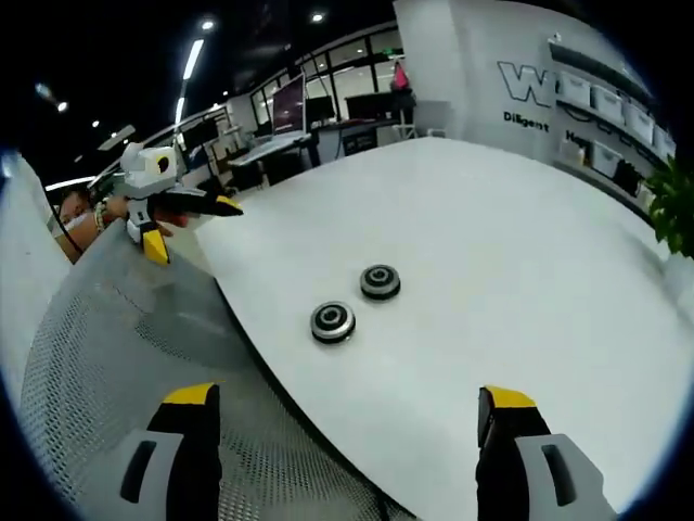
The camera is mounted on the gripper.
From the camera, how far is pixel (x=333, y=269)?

28.7 cm

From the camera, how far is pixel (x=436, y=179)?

48.8 cm

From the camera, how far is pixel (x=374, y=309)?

23.1 cm

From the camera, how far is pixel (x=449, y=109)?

172.4 cm

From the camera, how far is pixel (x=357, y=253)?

30.4 cm

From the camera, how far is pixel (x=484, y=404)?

8.3 cm

